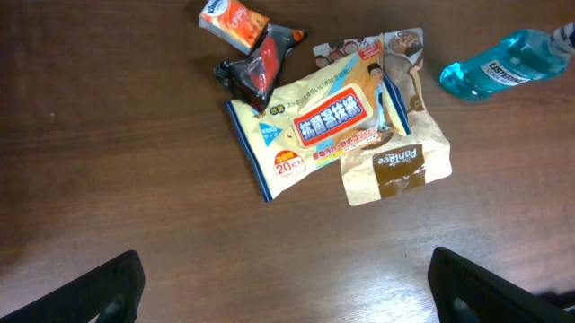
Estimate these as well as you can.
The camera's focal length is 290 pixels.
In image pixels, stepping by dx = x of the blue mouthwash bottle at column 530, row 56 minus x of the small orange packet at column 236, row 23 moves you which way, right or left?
right

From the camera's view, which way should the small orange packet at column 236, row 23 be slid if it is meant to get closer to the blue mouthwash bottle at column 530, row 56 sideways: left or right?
right

